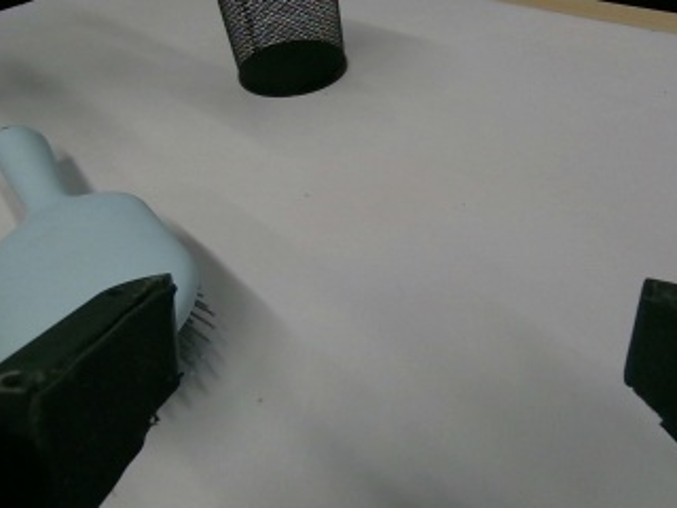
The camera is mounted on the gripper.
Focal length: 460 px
is the camera less than 150 mm away from the point at (x=343, y=144)
[1] No
[2] Yes
1

is the camera less than 270 mm away from the point at (x=168, y=485)
[1] No
[2] Yes
2

is the camera less than 200 mm away from the point at (x=72, y=147)
[1] Yes
[2] No
2

